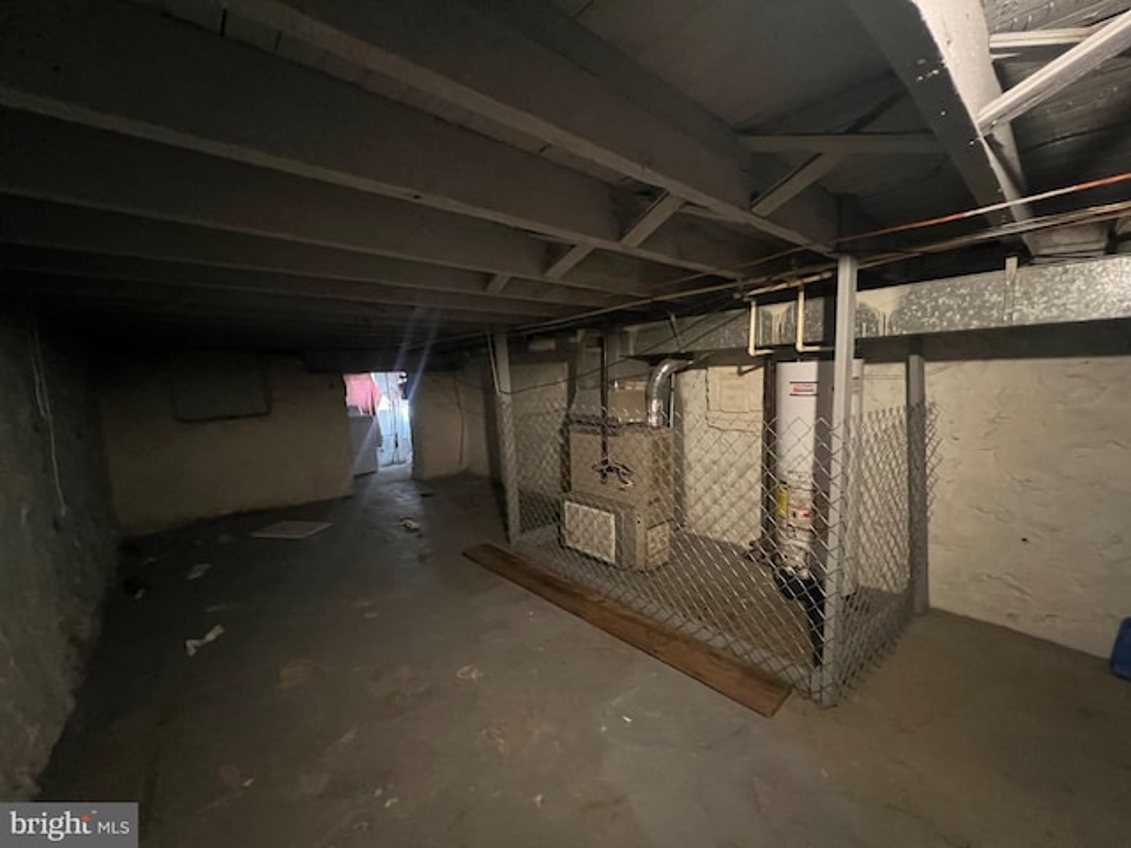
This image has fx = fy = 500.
- How far away does the vertical pipe at pixel x=838, y=486 sit from the point where this was shot? (Unit: m)
- 2.08 m
- Say the depth of the wooden plank. (Unit: m)
- 2.53 m
- The spot at pixel x=350, y=228 closer than the spot at pixel x=1064, y=598? (Y/N)
- Y
